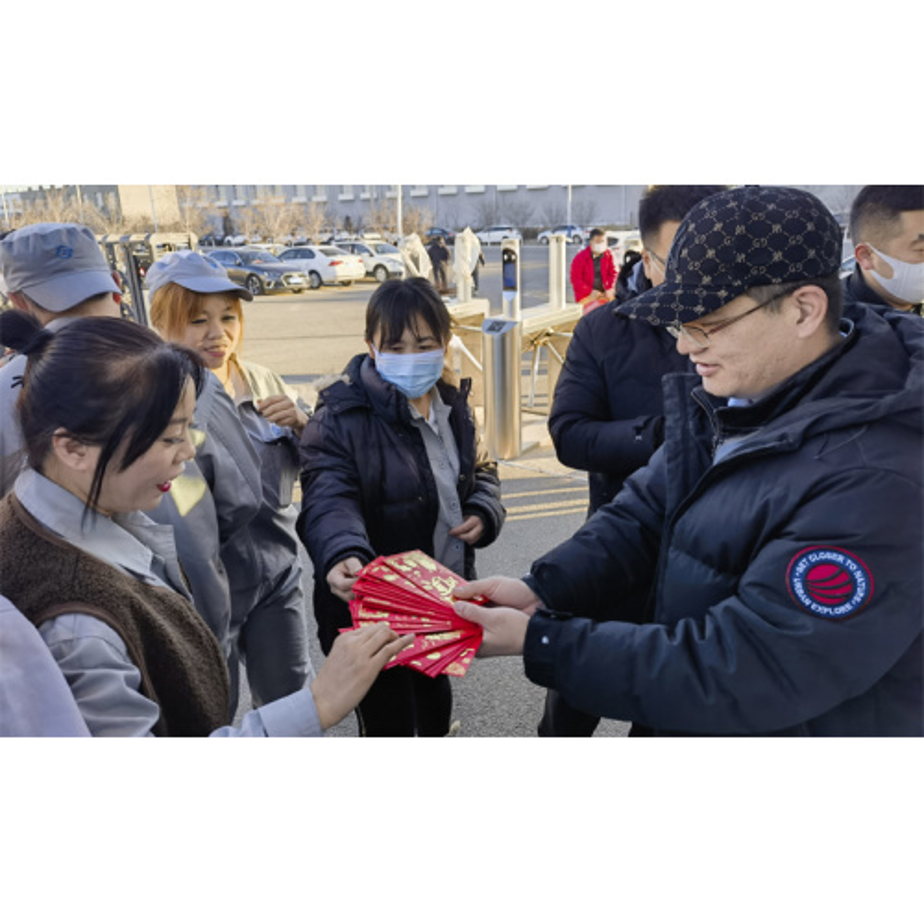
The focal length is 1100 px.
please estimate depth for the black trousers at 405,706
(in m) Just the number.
2.07
